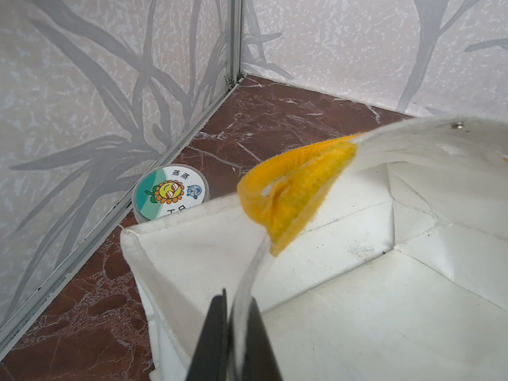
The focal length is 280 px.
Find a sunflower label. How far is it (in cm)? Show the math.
Pixel: (171, 188)
Opposite edges: (134, 200), (203, 178)
Apparent span = √((203 - 134)² + (200 - 178)²) = 72 px
True span ≈ 7.7 cm
Depth = focal length · true span / apparent span = 280 · 7.7 / 72 = 29.9 cm
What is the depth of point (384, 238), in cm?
34.8
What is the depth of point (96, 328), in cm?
29.0
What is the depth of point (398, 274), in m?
0.328
